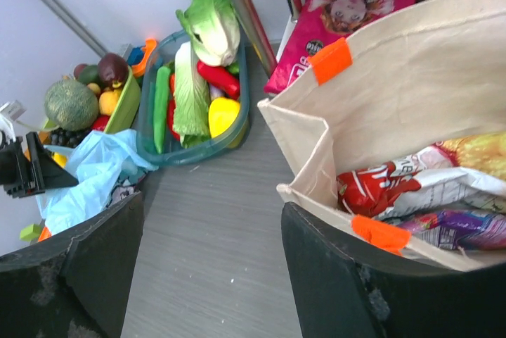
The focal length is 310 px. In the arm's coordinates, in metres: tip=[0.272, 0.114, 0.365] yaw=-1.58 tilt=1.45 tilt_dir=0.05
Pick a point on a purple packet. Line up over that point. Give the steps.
Purple packet: pixel (453, 229)
Going straight down, the gripper lands at: (329, 301)
Gap right in the image: about 0.145 m
Gap up in the image: about 0.040 m
Image right, in the arm's axes = (cos(yaw), sin(yaw)) = (cos(-1.58), sin(-1.58)) = (-0.009, -1.000)
Image up, in the arm's axes = (-sin(yaw), cos(yaw)) = (1.000, -0.009)
Move = gap right * image right + gap up * image up = 0.145 * (-0.009, -1.000) + 0.040 * (1.000, -0.009) = (0.039, -0.145) m
Target = tip + move = (0.272, 0.114) + (0.039, -0.145) = (0.311, -0.031) m
Distance to move = sqrt(0.039^2 + (-0.145)^2) = 0.150 m
Lined up to begin with (within 0.02 m)? 0.150 >= 0.02, so no
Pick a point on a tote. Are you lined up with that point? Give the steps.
Tote: pixel (401, 88)
Going straight down, the gripper lands at: (329, 301)
Gap right in the image: about 0.143 m
Gap up in the image: about 0.192 m
Image right, in the arm's axes = (cos(yaw), sin(yaw)) = (cos(-1.58), sin(-1.58)) = (-0.009, -1.000)
Image up, in the arm's axes = (-sin(yaw), cos(yaw)) = (1.000, -0.009)
Move = gap right * image right + gap up * image up = 0.143 * (-0.009, -1.000) + 0.192 * (1.000, -0.009) = (0.191, -0.145) m
Target = tip + move = (0.272, 0.114) + (0.191, -0.145) = (0.463, -0.031) m
Distance to move = sqrt(0.191^2 + (-0.145)^2) = 0.240 m
Lined up (within 0.02 m)? 0.240 >= 0.02, so no
